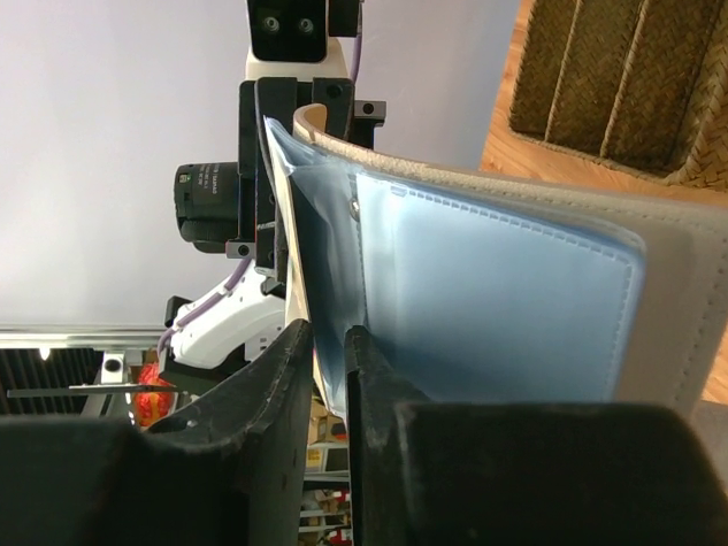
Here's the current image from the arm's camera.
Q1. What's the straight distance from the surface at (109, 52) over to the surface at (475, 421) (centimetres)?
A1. 76.4 cm or so.

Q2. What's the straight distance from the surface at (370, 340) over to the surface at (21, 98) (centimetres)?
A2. 75.4 cm or so.

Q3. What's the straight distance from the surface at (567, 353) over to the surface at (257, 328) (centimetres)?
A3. 40.3 cm or so.

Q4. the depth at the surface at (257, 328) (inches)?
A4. Close to 18.6 in.

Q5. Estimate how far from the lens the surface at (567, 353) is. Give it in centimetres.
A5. Around 9.8 cm.

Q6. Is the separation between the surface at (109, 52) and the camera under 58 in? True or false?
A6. true

